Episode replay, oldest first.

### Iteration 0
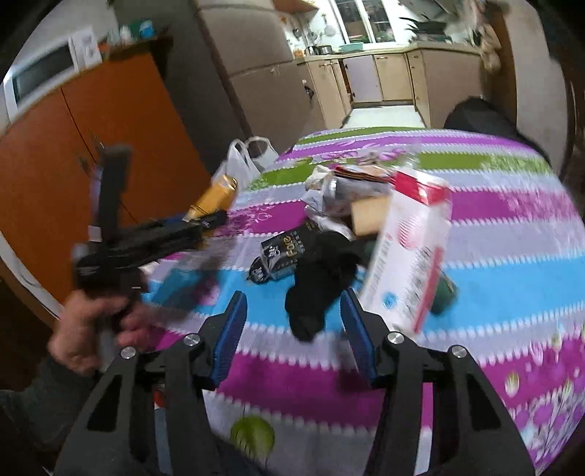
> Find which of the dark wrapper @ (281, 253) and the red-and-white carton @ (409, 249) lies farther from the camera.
The dark wrapper.
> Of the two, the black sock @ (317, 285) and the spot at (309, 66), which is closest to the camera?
The black sock @ (317, 285).
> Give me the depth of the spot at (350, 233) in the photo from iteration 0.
Roughly 20.1 centimetres.
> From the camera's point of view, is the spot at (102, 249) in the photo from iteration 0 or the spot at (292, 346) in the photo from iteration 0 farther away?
The spot at (292, 346) in the photo from iteration 0.

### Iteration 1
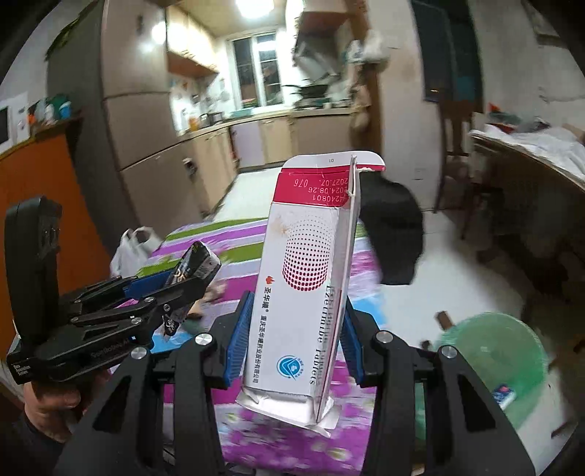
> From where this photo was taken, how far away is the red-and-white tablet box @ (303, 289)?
Roughly 9.7 centimetres.

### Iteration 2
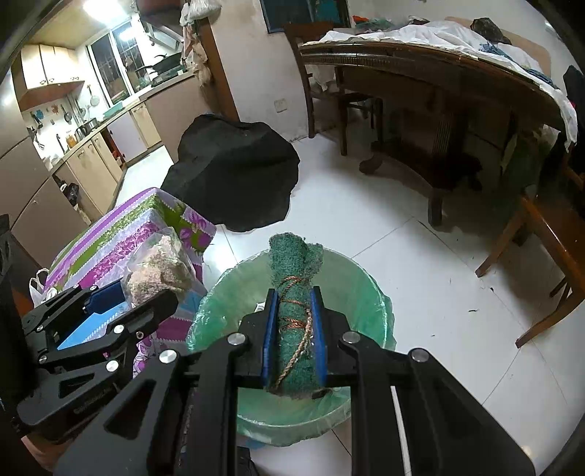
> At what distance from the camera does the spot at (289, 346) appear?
Roughly 9.0 centimetres.
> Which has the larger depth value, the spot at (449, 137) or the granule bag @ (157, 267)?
The spot at (449, 137).
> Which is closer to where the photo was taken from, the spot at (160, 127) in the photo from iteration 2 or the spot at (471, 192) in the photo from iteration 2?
The spot at (471, 192) in the photo from iteration 2.
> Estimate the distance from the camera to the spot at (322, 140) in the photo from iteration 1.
Roughly 157.6 centimetres.
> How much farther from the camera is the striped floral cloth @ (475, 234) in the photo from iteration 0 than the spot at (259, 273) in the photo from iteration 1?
7.1 centimetres.
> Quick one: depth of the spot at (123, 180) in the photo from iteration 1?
Roughly 74.4 centimetres.
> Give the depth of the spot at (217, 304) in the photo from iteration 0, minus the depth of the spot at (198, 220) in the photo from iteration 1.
-125.2 centimetres.
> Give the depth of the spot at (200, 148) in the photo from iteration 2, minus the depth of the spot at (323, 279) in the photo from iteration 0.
95.7 centimetres.
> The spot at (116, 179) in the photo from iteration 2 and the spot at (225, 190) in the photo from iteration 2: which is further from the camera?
The spot at (116, 179) in the photo from iteration 2.
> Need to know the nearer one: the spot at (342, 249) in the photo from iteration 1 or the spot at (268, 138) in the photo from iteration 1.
The spot at (342, 249) in the photo from iteration 1.
